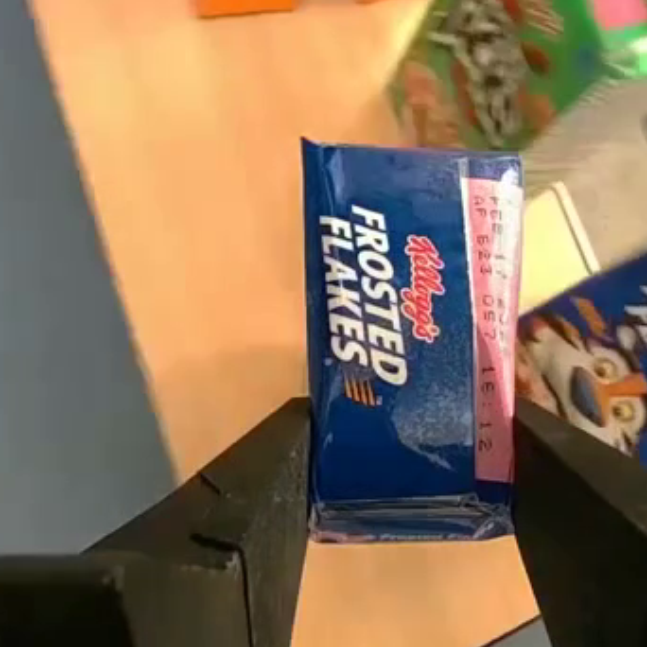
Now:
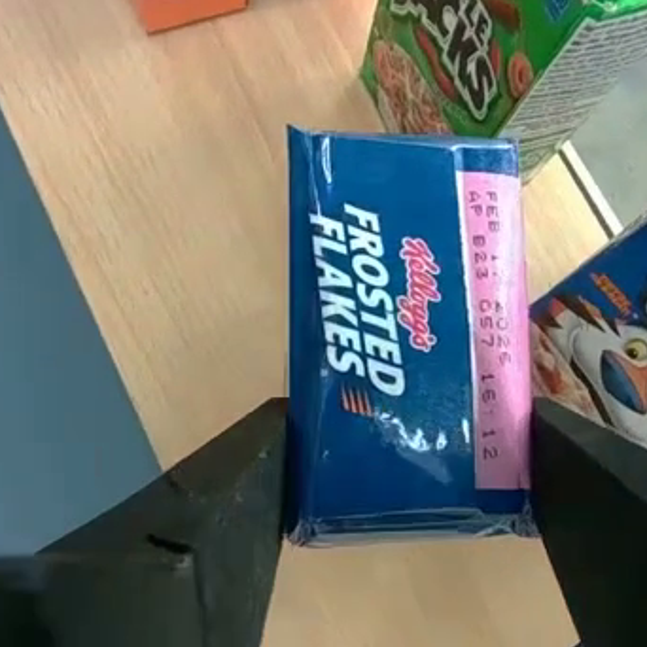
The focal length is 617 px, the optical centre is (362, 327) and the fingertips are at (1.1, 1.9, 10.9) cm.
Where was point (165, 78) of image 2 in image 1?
[211, 63]
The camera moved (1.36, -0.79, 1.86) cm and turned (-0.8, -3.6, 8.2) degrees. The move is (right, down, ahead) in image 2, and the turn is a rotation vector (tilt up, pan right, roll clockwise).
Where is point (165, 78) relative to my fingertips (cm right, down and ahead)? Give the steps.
Match in image 1: (211, 63)
Lens distortion: small
Without the rotation = (211, 63) rotated by (0.8, 3.6, -8.2) degrees = (214, 78)
Disparity in x = 214 − 165 = 49 px
Pixels from centre = 214 − 362 = -148 px
Depth = (focal length × move right − pixels from centre × move ahead) ÷ disparity = (617 × 1.36 − (-148) × 1.86) ÷ 49 = (839.12 − (-275.28)) ÷ 49 = 1114.4 ÷ 49 = 22.7 cm
Right of the camera = (x − centre x) × depth ÷ focal length = (165 − 362) × 22.7 ÷ 617 = -7.2 cm
Down from the camera = (y − centre y) × depth ÷ focal length = (78 − 327) × 22.7 ÷ 617 = -9.2 cm
From the fingertips = (right, down, depth) − fingertips = (-7.2, -9.2, 22.7) − (1.1, 1.9, 10.9) = (-8.3, -11.1, 11.8) cm
Would the fingertips close on that exact spot? no
